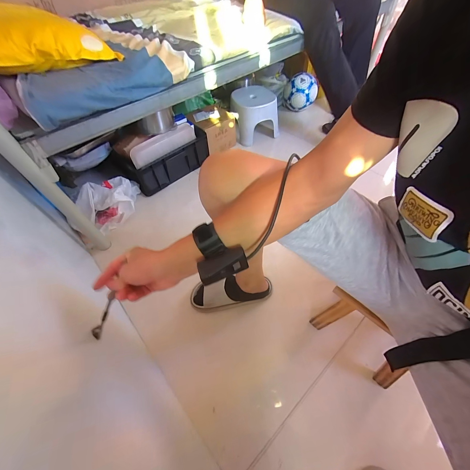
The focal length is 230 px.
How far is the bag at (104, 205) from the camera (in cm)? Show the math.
Edge pixels: (92, 223), (134, 181)
Actual size ≈ 25.3 cm
Size in the image = √((134 − 92)² + (223 − 181)²) = 59 px
Depth = focal length × actual size / size in the image = 230 × 25.3 / 59 = 98.6 cm
